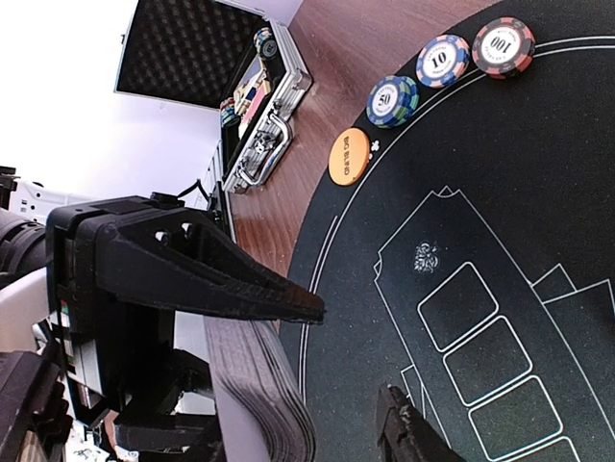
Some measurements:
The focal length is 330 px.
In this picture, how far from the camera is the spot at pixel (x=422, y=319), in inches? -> 7.2 in
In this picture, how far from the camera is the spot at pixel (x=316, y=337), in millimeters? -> 268 mm
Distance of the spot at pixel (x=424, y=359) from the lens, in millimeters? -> 175 mm
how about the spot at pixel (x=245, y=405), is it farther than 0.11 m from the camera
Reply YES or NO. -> NO
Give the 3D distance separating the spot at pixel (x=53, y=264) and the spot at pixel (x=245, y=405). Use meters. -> 0.082 m
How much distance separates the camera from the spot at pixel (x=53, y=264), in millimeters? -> 89 mm
